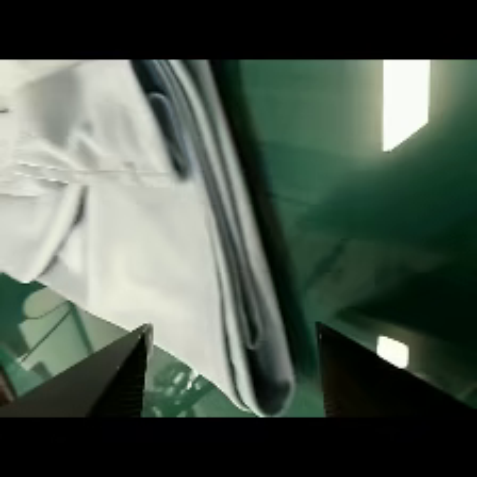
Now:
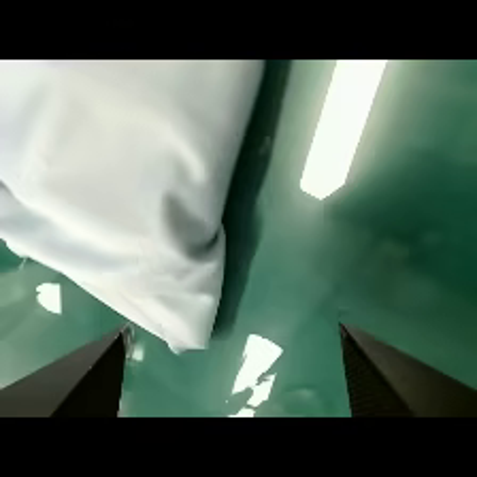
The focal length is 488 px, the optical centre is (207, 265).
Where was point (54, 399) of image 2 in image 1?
on the gripper
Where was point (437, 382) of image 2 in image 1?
on the gripper
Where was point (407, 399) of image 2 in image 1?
on the gripper
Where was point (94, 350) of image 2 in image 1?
on the gripper
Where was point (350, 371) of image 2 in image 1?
on the gripper
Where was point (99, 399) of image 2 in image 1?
on the gripper
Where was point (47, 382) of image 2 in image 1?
on the gripper
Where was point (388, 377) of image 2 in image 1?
on the gripper
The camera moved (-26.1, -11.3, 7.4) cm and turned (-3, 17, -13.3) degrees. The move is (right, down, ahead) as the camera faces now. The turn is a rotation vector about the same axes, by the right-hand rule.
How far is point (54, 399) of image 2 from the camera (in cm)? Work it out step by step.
Same point in image 1: it moves with the camera, so can't triangulate
Depth ≈ 11.7 cm
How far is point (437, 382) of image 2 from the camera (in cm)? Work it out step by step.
Same point in image 1: it moves with the camera, so can't triangulate
Depth ≈ 12.0 cm
